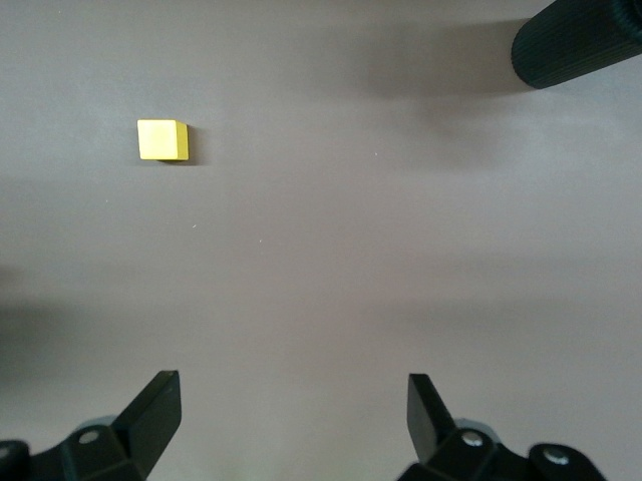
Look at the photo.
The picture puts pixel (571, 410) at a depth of 63.4 centimetres.
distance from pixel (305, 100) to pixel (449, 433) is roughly 50.1 centimetres
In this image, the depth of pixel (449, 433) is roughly 11.2 centimetres.
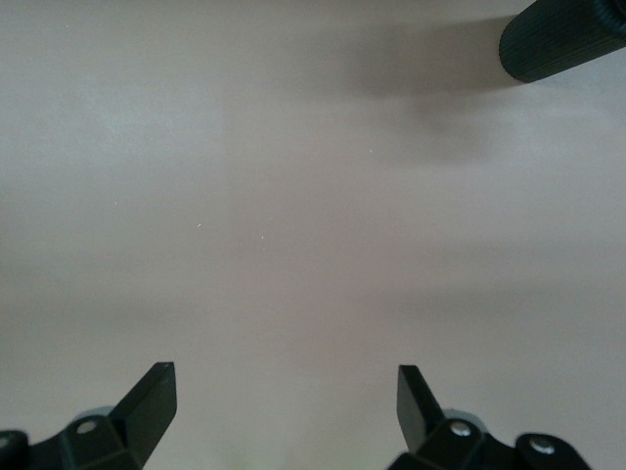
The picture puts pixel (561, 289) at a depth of 60.4 centimetres.
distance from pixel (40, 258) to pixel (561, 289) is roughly 82.9 centimetres
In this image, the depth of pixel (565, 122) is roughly 55.9 centimetres.
